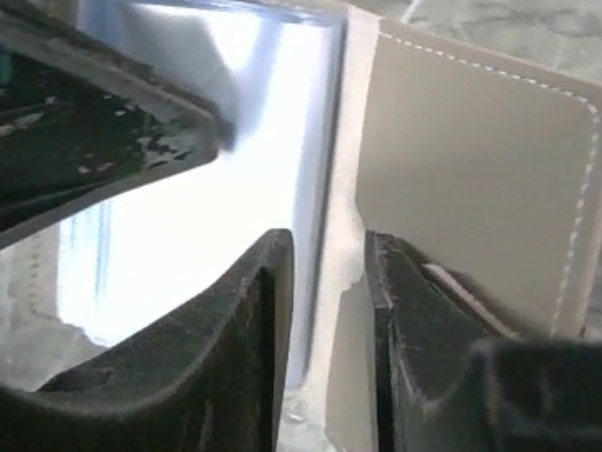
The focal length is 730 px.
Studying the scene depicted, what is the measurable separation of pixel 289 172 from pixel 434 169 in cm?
3.7

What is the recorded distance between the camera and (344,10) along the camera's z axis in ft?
0.544

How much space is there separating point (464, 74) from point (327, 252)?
0.057 metres

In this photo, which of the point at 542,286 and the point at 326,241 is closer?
the point at 542,286

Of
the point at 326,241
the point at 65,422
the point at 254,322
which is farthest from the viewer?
the point at 326,241

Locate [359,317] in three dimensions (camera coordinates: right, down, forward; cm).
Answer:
(1.5, 2.2, 18.0)

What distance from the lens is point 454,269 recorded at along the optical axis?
0.155 metres

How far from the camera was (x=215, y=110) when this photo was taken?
0.179 meters

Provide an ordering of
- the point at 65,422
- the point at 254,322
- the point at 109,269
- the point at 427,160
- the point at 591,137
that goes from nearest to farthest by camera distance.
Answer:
1. the point at 65,422
2. the point at 254,322
3. the point at 591,137
4. the point at 427,160
5. the point at 109,269

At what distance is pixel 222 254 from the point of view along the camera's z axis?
0.188 meters

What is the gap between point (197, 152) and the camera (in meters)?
0.171

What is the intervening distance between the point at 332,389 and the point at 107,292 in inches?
2.63

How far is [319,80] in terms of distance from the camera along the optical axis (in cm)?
16.8

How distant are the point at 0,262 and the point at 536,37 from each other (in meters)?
0.172

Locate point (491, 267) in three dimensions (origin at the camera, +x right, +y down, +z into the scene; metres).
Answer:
(0.040, 0.009, 0.149)

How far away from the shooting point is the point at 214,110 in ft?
0.587

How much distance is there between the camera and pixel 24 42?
139mm

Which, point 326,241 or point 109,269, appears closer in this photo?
point 326,241

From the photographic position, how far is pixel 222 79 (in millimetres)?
177

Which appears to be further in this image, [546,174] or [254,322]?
[546,174]

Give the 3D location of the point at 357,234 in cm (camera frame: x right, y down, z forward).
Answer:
(1.4, 0.2, 17.5)
